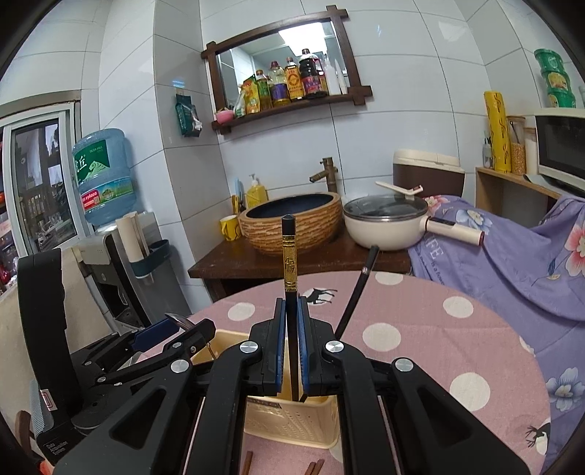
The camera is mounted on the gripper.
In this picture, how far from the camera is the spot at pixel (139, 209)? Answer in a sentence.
That's 82.8cm.
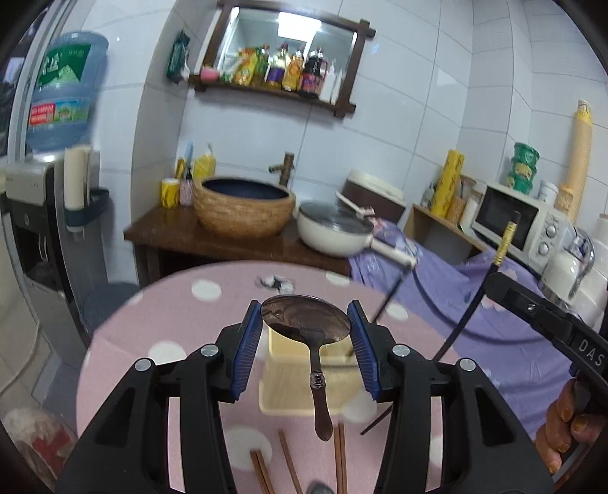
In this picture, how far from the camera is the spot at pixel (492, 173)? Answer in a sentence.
That's 84.7cm.
